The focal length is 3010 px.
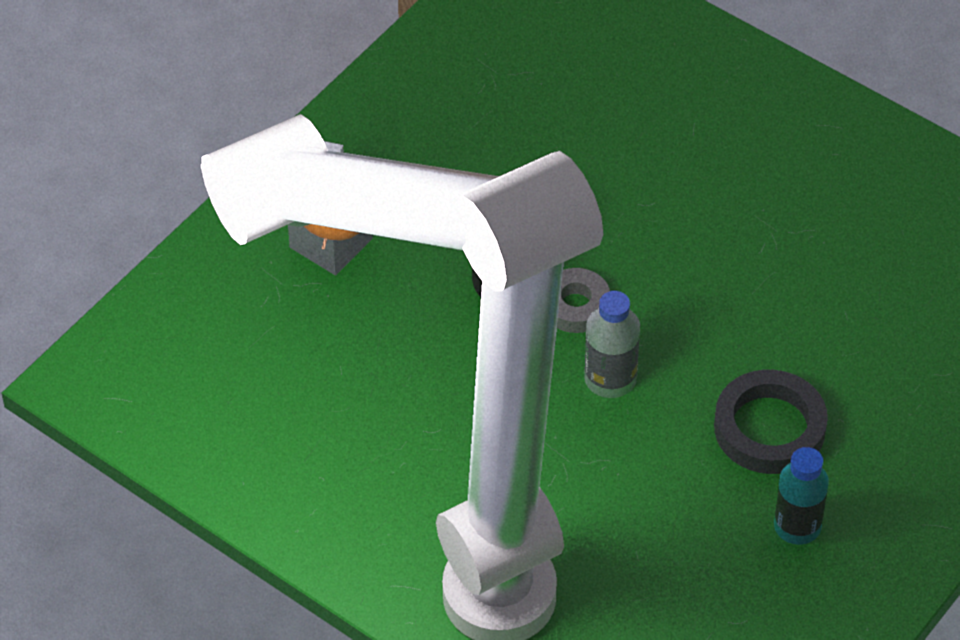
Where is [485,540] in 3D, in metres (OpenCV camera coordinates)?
(0.005, 0.203, 2.776)

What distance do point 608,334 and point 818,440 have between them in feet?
0.769

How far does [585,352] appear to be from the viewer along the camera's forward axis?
303.8cm

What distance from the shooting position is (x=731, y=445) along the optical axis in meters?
2.993

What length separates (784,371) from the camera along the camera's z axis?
3.046m

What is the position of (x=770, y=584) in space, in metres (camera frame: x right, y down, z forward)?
(0.281, 0.256, 2.920)

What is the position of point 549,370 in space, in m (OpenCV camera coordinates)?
(0.059, 0.043, 2.560)

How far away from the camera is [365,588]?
2.919m

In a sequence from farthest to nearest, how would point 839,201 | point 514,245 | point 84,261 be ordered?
point 84,261
point 839,201
point 514,245

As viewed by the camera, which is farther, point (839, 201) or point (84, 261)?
point (84, 261)

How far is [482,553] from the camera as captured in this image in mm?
2773

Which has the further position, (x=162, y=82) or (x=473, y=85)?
(x=162, y=82)

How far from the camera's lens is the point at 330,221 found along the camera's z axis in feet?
8.243

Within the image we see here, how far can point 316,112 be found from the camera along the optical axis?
3.292m

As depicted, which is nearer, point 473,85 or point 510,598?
point 510,598

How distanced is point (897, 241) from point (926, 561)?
0.401 meters

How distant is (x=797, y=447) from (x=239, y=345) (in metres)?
0.581

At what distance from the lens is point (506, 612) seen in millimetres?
2861

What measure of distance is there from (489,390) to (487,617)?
1.201 feet

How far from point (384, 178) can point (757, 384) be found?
0.700 m

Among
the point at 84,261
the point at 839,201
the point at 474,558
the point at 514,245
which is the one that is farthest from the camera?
the point at 84,261

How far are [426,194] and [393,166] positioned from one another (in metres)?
0.056

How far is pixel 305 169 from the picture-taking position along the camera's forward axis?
2.518 meters
